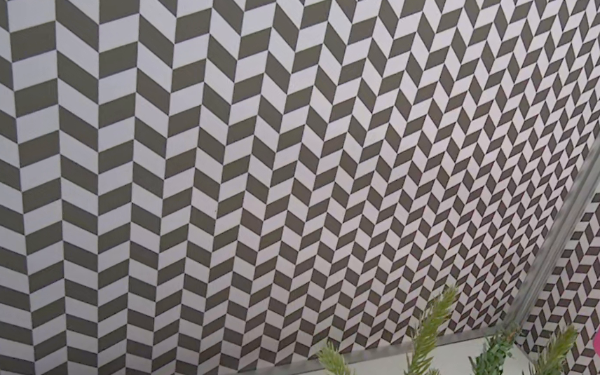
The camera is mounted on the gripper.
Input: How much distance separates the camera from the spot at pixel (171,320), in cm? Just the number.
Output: 59.7
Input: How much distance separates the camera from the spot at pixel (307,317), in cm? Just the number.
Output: 67.1
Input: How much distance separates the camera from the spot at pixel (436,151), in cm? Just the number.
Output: 61.3
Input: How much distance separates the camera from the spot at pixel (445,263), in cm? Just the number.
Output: 72.1
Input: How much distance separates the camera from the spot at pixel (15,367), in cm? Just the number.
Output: 56.4
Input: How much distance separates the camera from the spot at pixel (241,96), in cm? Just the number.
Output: 50.8
